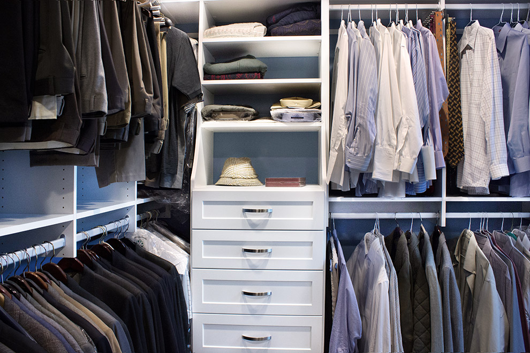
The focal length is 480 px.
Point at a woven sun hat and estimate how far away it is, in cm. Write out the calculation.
Location: (238, 173)
Edge pixels: (221, 171), (257, 175)
Size in the image = sqrt((257 - 221)^2 + (175 - 171)^2) = 36 px
True size: about 19.0 cm
Depth = focal length * true size / size in the image = 480 * 19.0 / 36 = 253.3 cm
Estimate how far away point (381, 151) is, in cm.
229.2
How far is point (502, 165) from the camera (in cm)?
232.4
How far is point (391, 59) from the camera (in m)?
2.349
